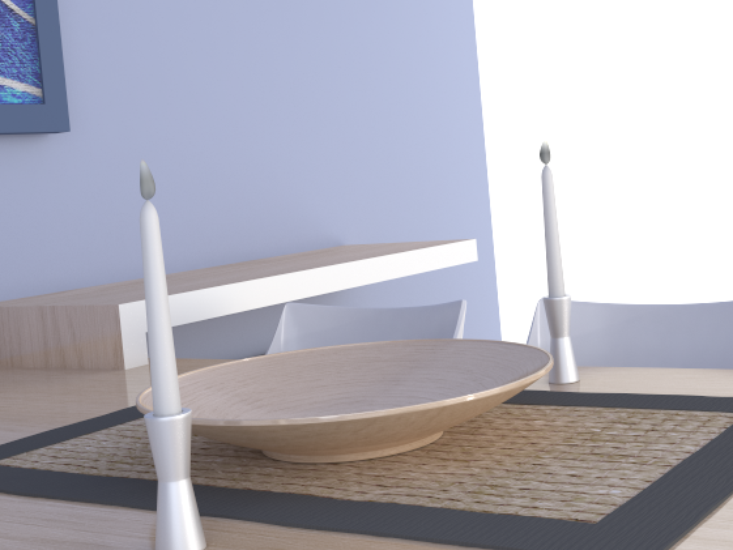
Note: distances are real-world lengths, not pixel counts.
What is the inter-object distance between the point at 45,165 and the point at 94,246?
8.9 inches

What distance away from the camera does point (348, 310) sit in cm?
238

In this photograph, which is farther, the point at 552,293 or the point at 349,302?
the point at 349,302

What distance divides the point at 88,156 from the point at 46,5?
14.2 inches

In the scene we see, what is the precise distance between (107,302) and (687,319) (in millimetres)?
1083

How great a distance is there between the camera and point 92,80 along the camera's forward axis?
273cm

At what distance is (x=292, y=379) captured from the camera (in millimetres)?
1574

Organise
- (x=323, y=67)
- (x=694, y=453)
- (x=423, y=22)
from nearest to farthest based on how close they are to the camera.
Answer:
(x=694, y=453), (x=323, y=67), (x=423, y=22)

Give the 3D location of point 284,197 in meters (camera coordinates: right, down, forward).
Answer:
(-0.23, -0.22, 3.27)

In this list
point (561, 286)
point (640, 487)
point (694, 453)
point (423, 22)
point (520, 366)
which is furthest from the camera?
point (423, 22)

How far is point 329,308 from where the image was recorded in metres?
2.39

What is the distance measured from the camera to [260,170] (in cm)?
320

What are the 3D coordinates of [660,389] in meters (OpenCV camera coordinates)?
(0.39, 0.15, 1.53)

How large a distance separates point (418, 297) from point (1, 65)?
172cm

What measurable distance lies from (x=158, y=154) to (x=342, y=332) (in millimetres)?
811

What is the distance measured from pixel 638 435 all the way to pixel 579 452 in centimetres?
9

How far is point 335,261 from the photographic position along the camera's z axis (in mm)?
2802

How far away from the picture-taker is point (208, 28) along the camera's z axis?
3.04m

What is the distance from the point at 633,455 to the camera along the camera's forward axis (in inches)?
47.6

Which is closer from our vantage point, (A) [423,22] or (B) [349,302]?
(B) [349,302]

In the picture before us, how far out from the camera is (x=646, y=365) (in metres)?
1.99

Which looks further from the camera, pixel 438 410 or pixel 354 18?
pixel 354 18

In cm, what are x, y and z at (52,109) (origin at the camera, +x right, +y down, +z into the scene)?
(-68, -36, 255)
